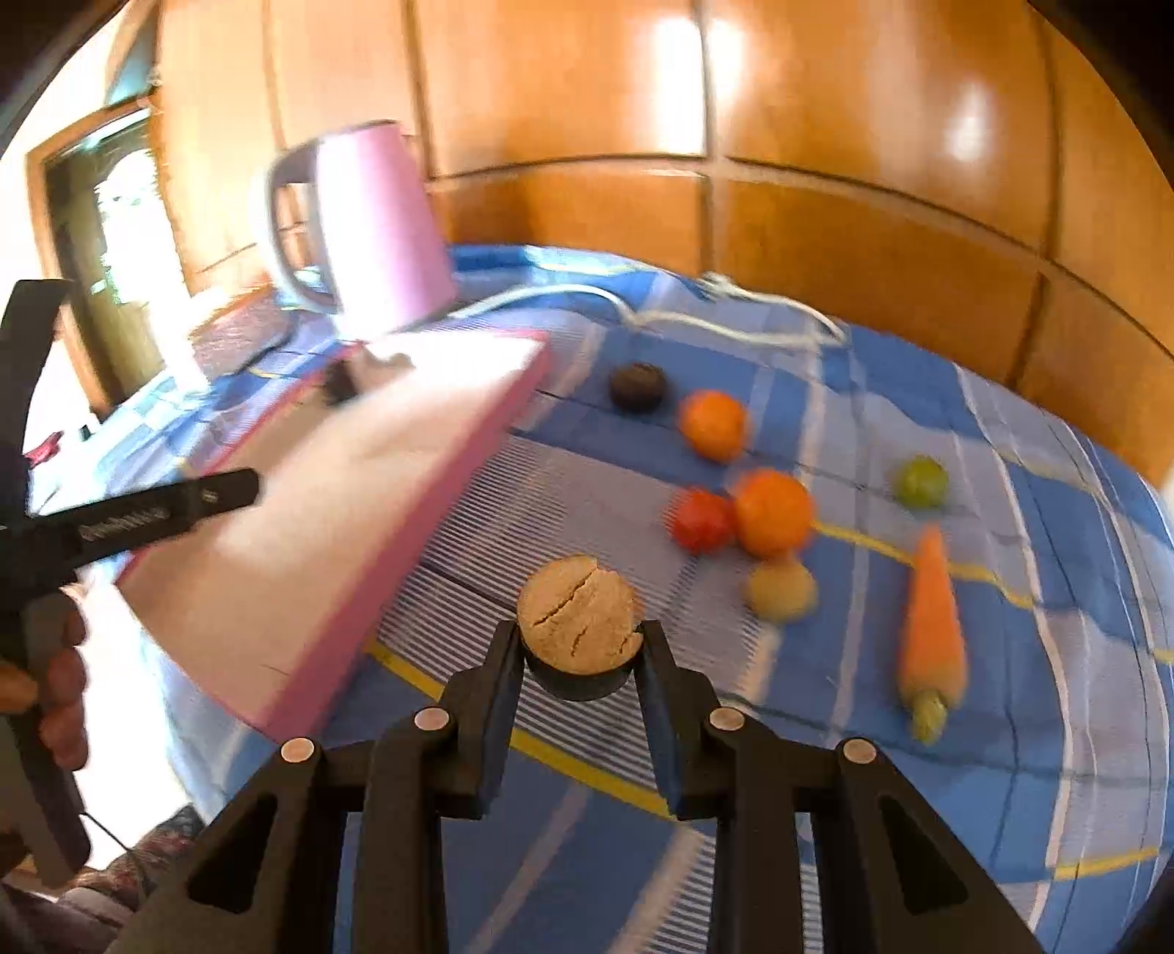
Input: Do you know how wide the dark fruit at (636, 386) is?
Output: About 39 mm.
Input: Do you know how wide the tomato at (700, 519) is?
Output: About 30 mm.
Input: If you measured from the camera, would the tray at (439, 514) or the carrot at (930, 624) be closer?
Output: The carrot sits closer.
